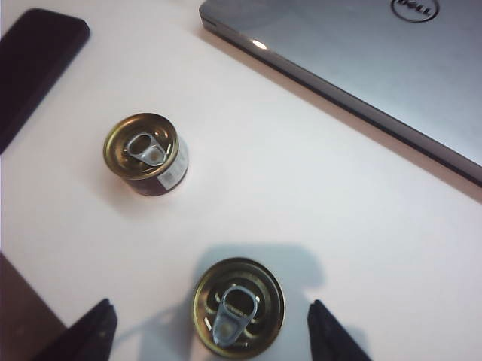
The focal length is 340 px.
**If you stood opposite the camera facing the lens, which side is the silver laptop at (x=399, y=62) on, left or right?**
left

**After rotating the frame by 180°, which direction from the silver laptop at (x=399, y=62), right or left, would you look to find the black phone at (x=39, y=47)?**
right

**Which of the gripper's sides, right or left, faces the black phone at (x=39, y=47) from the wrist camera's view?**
left

